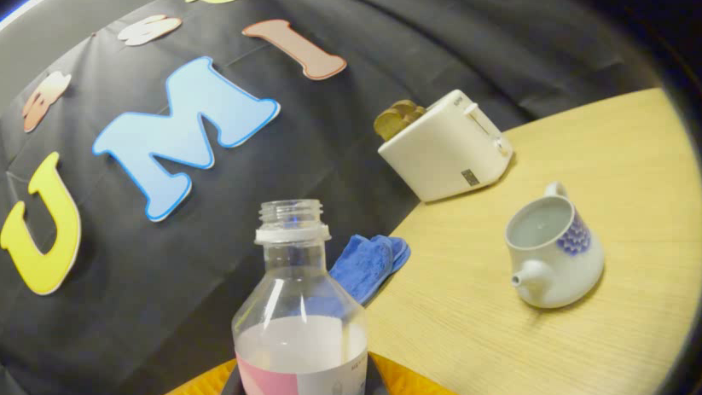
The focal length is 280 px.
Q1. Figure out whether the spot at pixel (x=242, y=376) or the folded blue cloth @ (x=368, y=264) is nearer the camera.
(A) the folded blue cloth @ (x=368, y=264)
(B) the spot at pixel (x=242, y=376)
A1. (B) the spot at pixel (x=242, y=376)

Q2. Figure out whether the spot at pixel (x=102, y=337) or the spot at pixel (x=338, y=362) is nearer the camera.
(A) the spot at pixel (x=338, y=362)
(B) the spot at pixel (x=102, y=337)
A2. (A) the spot at pixel (x=338, y=362)

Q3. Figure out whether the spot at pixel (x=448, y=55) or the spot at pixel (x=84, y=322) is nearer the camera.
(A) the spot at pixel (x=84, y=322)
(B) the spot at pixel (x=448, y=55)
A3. (A) the spot at pixel (x=84, y=322)

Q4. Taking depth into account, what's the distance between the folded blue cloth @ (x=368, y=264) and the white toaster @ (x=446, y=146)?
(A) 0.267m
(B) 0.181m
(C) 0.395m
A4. (A) 0.267m

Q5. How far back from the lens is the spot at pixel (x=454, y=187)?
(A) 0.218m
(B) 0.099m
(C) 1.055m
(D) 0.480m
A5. (D) 0.480m

